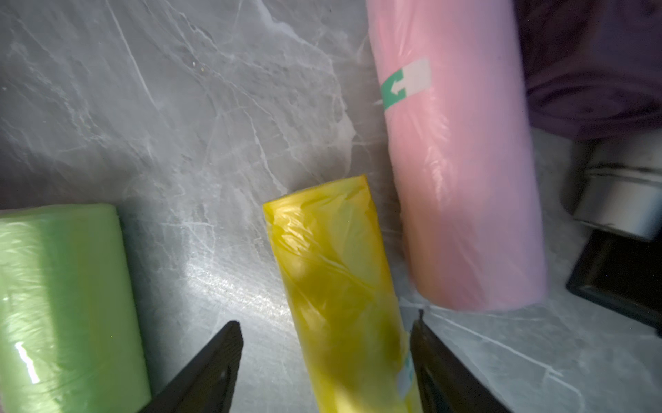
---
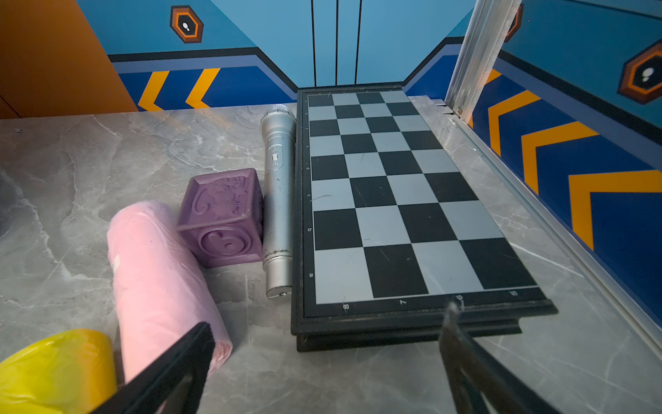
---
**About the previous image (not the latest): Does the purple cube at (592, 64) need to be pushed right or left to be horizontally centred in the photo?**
left

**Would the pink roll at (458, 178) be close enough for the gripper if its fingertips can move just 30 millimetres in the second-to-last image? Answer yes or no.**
No

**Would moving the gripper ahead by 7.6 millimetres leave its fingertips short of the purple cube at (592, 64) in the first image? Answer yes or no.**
Yes

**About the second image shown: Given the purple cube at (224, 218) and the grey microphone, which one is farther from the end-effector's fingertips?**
grey microphone

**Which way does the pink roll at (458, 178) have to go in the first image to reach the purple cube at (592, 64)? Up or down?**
up

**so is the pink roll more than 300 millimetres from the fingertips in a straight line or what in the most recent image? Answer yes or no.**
No

